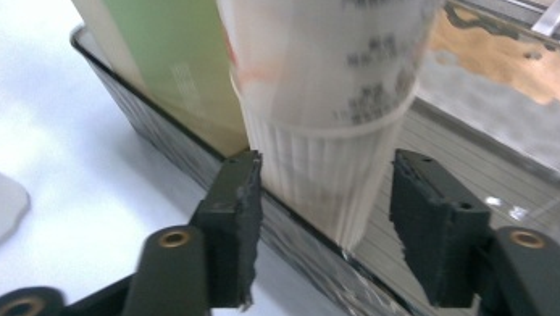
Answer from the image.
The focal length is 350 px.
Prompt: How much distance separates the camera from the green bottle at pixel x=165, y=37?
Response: around 146mm

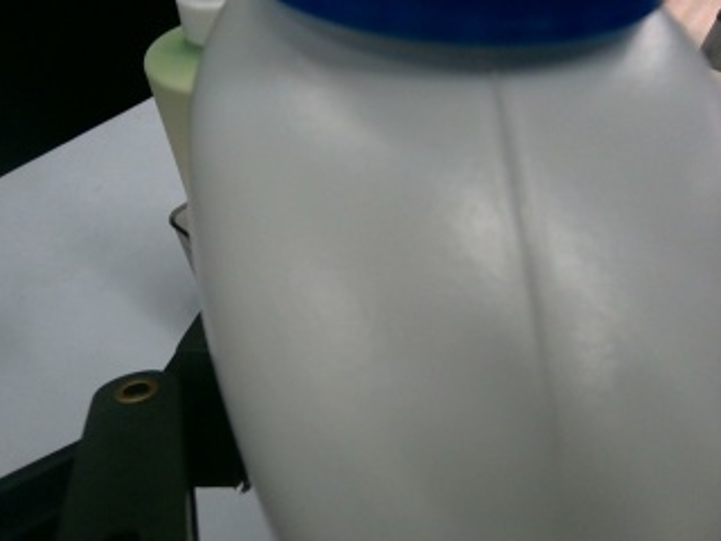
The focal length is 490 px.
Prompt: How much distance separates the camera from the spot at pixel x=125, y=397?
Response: around 75mm

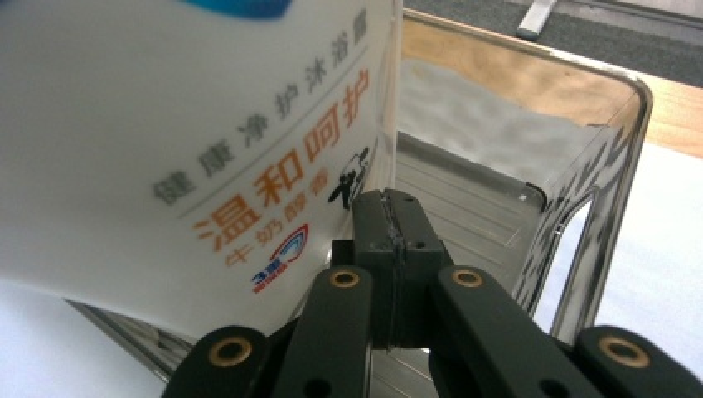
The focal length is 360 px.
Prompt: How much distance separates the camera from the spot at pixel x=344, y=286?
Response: around 69mm

